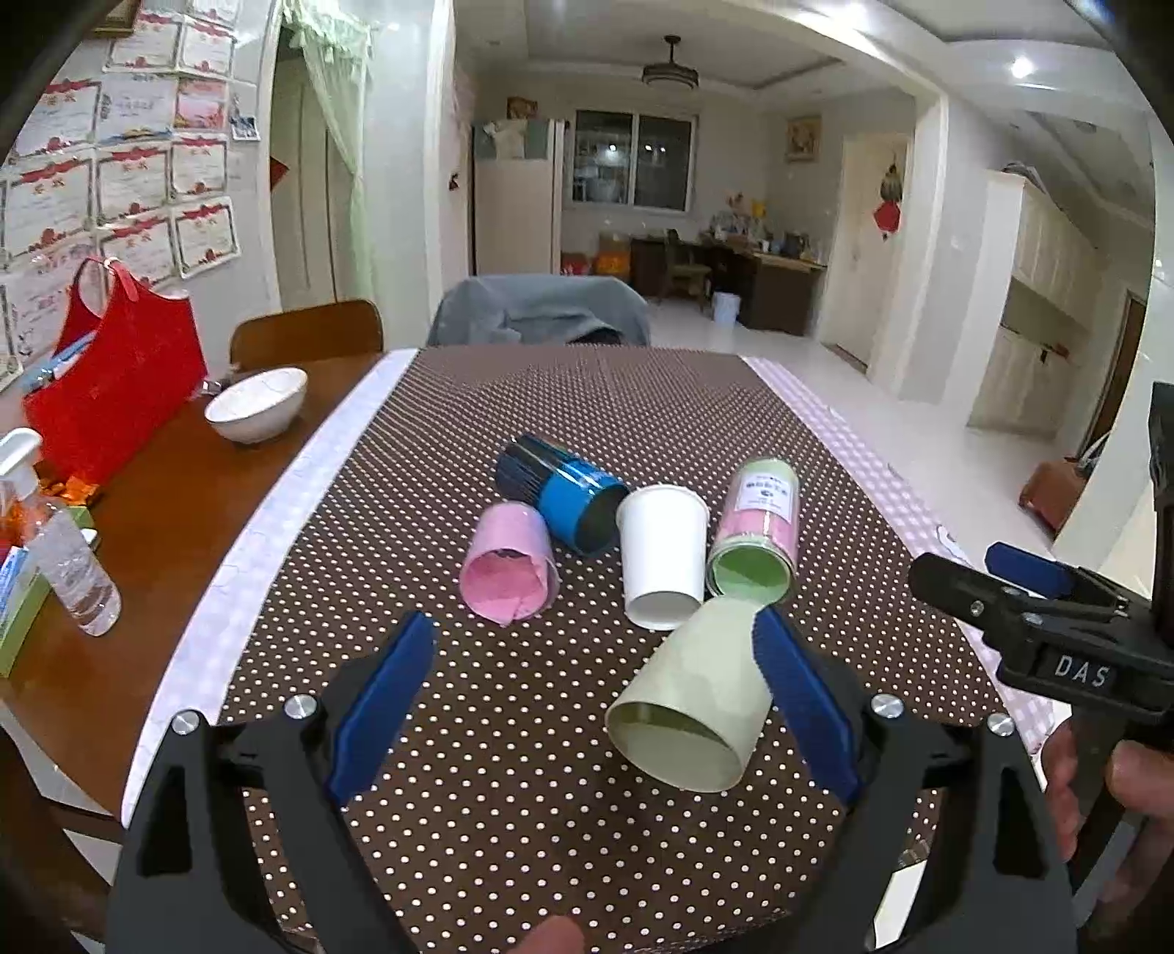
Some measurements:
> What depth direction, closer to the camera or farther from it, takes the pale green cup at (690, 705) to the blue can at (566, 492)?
farther
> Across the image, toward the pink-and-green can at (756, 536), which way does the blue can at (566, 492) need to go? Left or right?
right
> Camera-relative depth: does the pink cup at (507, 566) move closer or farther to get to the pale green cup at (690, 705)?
closer
